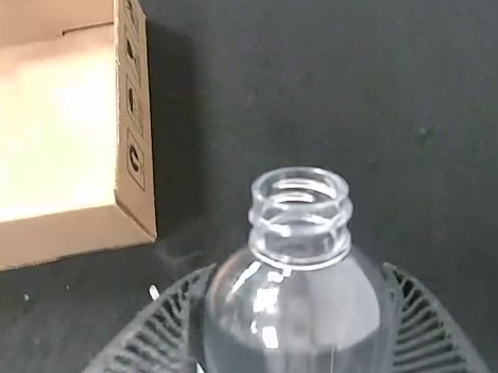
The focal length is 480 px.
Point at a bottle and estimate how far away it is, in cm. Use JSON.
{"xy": [298, 316], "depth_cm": 10.3}
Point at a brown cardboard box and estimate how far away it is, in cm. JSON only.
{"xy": [55, 183], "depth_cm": 26.3}
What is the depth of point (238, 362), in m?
0.10
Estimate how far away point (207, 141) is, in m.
0.27
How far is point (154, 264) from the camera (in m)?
0.24
